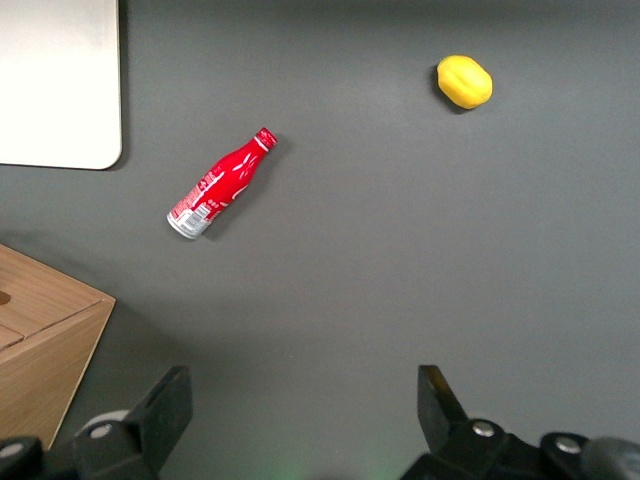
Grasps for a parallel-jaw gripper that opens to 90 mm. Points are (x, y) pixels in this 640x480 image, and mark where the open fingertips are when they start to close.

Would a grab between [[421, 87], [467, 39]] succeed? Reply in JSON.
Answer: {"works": false, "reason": "slips"}

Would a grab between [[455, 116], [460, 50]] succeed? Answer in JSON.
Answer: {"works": true}

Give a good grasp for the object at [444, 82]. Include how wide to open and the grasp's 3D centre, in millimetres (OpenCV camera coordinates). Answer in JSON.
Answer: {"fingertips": [[435, 104], [486, 63]], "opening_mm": 89, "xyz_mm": [192, -221, 539]}

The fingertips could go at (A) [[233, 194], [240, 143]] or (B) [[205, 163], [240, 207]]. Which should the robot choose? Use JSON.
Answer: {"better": "B", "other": "finger_hits_object"}

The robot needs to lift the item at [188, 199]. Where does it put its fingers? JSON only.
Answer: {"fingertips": [[208, 164], [244, 200]]}

